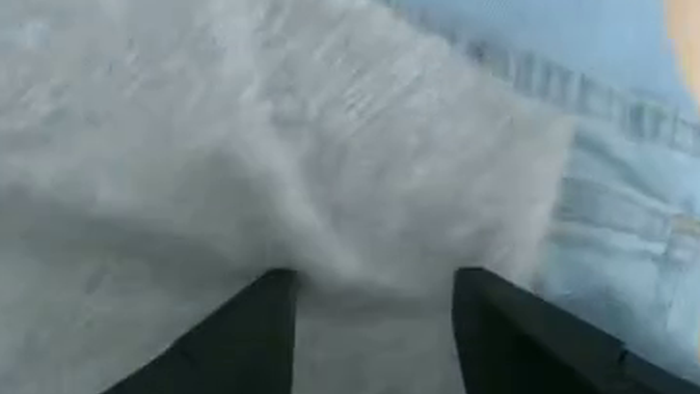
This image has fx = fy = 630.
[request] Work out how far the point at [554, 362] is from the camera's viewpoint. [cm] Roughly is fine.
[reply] 7cm
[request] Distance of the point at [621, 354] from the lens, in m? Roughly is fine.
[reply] 0.07m
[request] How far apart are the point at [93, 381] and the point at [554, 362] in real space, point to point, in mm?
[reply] 89mm
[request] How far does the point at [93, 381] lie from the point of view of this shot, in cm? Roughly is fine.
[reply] 12cm
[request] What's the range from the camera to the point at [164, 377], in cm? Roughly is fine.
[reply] 7cm
